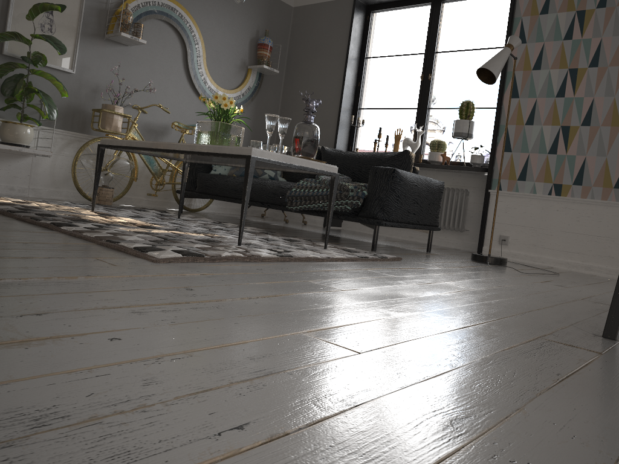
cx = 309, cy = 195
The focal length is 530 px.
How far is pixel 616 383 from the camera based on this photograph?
1.11 metres

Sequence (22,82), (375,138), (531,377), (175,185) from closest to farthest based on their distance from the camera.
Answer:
1. (531,377)
2. (22,82)
3. (175,185)
4. (375,138)

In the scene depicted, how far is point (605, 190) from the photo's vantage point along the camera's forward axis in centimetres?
426

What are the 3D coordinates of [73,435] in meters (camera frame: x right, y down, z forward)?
(-0.26, 0.26, 0.59)

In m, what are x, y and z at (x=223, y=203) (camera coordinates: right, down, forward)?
(-0.97, 0.10, 6.07)

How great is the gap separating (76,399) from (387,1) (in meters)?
5.90

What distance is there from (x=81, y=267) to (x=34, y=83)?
3.41 metres

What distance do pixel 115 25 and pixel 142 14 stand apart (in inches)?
12.5

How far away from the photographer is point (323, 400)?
795 mm

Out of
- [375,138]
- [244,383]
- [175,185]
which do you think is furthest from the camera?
[375,138]

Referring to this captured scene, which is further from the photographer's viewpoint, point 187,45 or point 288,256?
point 187,45

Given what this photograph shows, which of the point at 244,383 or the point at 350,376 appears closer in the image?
the point at 244,383

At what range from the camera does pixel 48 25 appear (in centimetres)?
440

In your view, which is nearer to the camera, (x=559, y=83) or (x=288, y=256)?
(x=288, y=256)

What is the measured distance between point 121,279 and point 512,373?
104cm

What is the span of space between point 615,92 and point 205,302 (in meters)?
4.13

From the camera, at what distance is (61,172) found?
4.63 metres

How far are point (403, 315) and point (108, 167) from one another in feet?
11.2

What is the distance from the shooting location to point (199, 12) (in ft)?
18.2

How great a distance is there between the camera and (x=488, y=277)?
2.97 metres

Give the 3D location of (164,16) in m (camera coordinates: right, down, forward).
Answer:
(-1.41, -1.74, 5.20)

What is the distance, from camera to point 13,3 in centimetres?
418

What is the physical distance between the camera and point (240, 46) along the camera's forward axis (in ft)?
19.8
